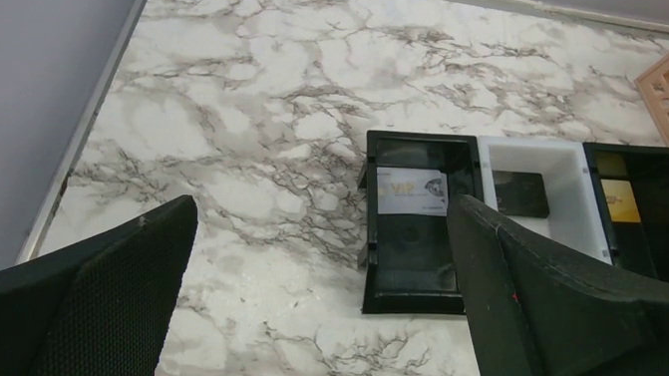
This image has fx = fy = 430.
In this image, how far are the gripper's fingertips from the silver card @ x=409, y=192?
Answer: 371 millimetres
